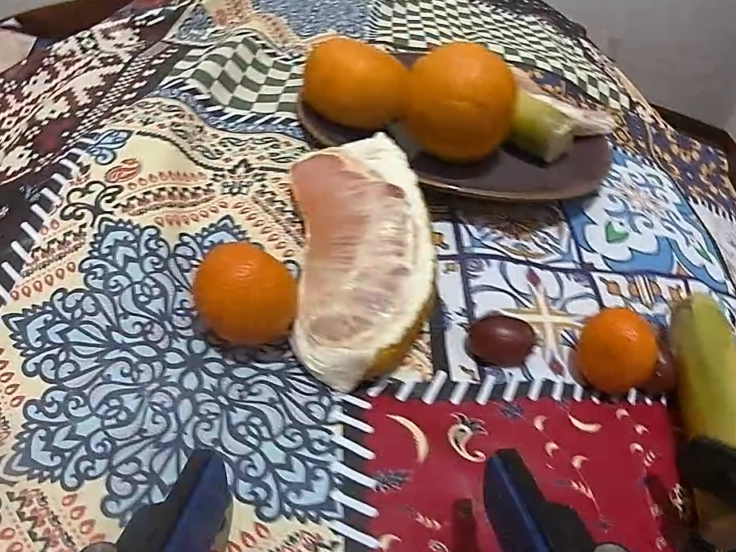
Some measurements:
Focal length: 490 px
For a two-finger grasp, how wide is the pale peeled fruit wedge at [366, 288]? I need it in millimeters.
49mm
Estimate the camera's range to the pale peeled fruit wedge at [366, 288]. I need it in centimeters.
17.4cm
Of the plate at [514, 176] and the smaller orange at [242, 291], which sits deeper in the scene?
the plate
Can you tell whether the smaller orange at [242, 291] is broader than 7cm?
no
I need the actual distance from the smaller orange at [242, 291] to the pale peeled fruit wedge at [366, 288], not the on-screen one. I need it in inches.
1.8in
